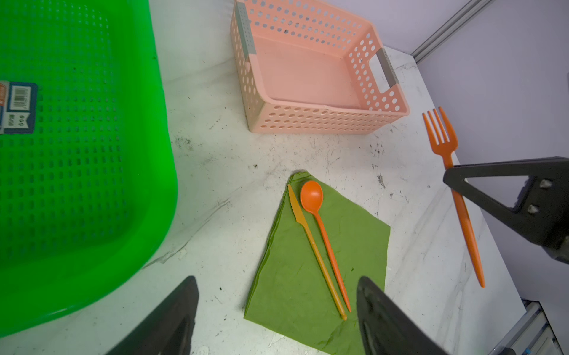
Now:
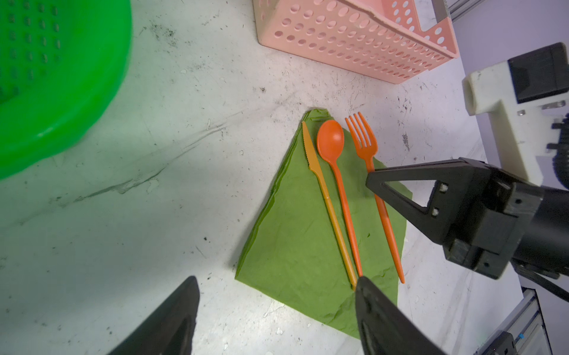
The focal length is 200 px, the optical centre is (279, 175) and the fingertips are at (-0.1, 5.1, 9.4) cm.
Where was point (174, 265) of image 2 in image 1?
[200, 312]
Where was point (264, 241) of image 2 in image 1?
[264, 285]
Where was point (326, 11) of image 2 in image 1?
[294, 111]
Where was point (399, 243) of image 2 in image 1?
[381, 272]
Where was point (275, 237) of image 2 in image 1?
[273, 281]
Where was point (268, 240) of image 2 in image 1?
[267, 284]
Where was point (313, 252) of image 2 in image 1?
[305, 289]
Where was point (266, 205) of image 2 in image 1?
[264, 256]
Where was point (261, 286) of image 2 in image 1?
[264, 322]
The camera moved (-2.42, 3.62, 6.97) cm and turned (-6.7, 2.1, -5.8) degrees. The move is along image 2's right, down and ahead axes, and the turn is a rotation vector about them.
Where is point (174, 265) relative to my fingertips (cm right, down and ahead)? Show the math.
In image 1: (200, 312)
Lens distortion: small
With the camera's turn undone = (200, 312) rotated by (6.7, -2.1, 5.8) degrees = (185, 274)
Disparity in x = 185 - 174 = 11 px
Pixels from centre = 185 - 279 = -94 px
Depth = (focal length · move right - pixels from centre · move ahead) / disparity = (200 · (-2.42) - (-94) · 6.97) / 11 = (-484 - (-655.18)) / 11 = 171.18 / 11 = 15.6 cm
Right of the camera ≈ -8.2 cm
Down from the camera ≈ 6.6 cm
Offset = (right, down, depth) - fingertips = (-8.2, 6.6, 15.6) - (-0.1, 5.1, 9.4) = (-8.1, 1.5, 6.2) cm
Is that point where the fingertips would close? no
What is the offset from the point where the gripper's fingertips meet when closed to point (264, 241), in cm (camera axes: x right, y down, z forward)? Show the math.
In image 1: (264, 285)
Lens distortion: small
With the camera's turn undone = (264, 285) rotated by (6.7, -2.1, 5.8) degrees = (248, 254)
Disparity in x = 248 - 264 = -16 px
Pixels from centre = 248 - 279 = -31 px
Depth = (focal length · move right - pixels from centre · move ahead) / disparity = (200 · (-2.42) - (-31) · 6.97) / (-16) = (-484 - (-216.07)) / (-16) = -267.93 / (-16) = 16.7 cm
Right of the camera ≈ -1.3 cm
Down from the camera ≈ 5.2 cm
Offset = (right, down, depth) - fingertips = (-1.3, 5.2, 16.7) - (-0.1, 5.1, 9.4) = (-1.2, 0.1, 7.3) cm
Is that point where the fingertips would close? no
